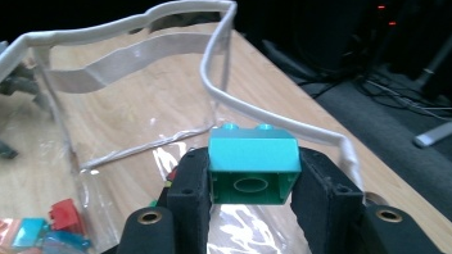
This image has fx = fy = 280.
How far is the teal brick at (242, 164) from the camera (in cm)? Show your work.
Actual span ≈ 3.0 cm
Edges: (209, 164), (299, 164)
Span in the image = 299 - 209 = 90 px
Distance from the camera = focal length * actual span / span in the image = 280 * 3.0 / 90 = 9.3 cm
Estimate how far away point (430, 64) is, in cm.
187.7
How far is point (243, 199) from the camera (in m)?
0.106
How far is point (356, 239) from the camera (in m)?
0.071
